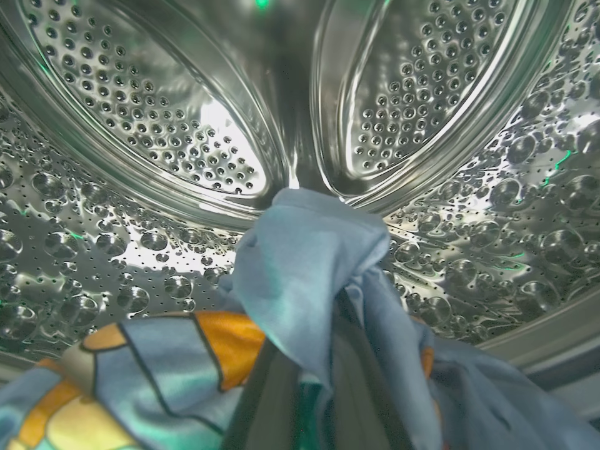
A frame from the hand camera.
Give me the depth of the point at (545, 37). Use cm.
23.1

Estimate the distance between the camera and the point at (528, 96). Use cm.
24.3

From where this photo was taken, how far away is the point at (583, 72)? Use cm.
21.2

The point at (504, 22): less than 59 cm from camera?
yes

